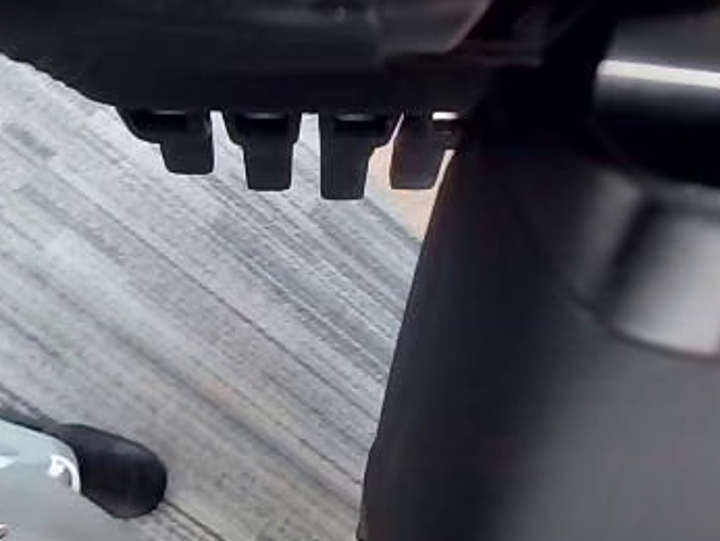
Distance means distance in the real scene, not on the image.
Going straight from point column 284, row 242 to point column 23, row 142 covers 0.264 meters.
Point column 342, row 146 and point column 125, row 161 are 0.529 meters apart.
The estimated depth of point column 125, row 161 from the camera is 0.584 meters.
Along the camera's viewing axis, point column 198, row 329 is 0.592 meters out.
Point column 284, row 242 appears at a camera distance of 0.637 meters.
